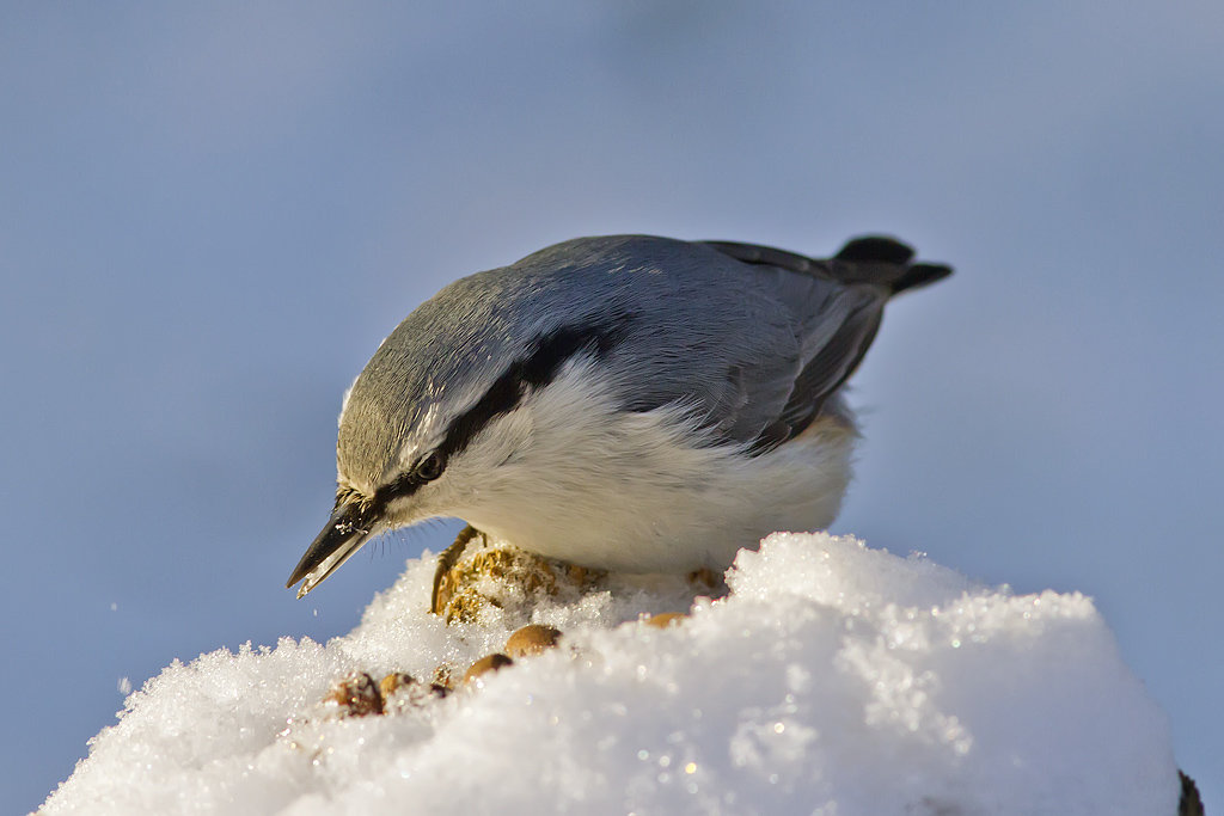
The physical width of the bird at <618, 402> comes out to 5.9 cm.
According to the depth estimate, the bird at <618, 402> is 28.6 cm from the camera.
